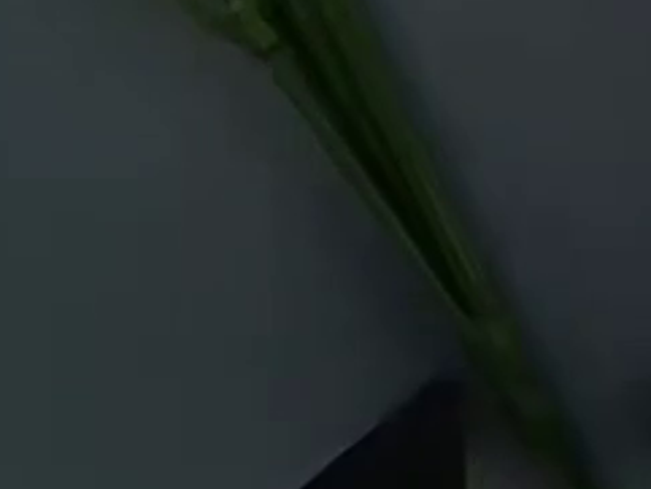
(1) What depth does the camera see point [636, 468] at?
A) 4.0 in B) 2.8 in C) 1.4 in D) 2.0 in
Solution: A) 4.0 in
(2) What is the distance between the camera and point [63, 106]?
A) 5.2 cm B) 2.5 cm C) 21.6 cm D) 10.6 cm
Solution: D) 10.6 cm
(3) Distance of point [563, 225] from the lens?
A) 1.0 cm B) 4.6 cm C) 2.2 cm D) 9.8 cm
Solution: D) 9.8 cm
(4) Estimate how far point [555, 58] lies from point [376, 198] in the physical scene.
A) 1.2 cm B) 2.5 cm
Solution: B) 2.5 cm
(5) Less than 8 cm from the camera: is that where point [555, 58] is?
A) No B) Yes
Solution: A) No
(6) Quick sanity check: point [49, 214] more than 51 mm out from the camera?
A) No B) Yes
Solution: B) Yes
